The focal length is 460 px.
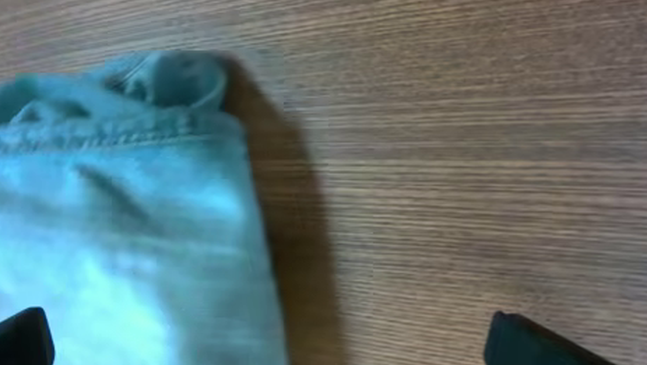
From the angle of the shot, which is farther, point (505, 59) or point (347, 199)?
point (347, 199)

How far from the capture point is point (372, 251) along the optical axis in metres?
0.199

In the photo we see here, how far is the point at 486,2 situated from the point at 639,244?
103mm

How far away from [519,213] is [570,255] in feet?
0.075

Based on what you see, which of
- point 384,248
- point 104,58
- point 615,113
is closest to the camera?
point 615,113

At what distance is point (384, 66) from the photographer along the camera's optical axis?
0.629 ft

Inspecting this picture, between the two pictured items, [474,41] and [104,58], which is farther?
[104,58]

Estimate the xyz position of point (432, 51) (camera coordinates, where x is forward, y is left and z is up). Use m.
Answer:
(0.186, -0.043, 0.053)

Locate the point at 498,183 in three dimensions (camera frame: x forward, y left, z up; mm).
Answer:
(182, -67, 0)

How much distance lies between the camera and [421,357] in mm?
196

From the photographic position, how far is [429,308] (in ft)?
0.636

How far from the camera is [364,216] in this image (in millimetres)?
199

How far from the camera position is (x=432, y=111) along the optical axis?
0.188m

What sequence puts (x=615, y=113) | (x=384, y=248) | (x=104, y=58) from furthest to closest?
(x=104, y=58) → (x=384, y=248) → (x=615, y=113)

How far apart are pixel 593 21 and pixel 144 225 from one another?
186mm

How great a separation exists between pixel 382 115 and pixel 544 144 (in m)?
0.062

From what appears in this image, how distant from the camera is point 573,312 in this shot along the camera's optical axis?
7.00 inches

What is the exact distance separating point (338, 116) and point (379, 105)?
0.018 m

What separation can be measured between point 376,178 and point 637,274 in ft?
0.321

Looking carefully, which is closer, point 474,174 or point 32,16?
point 474,174

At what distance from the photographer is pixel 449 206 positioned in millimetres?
188

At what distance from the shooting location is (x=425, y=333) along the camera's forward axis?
0.195 metres

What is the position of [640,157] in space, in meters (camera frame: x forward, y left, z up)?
(0.168, -0.110, 0.009)
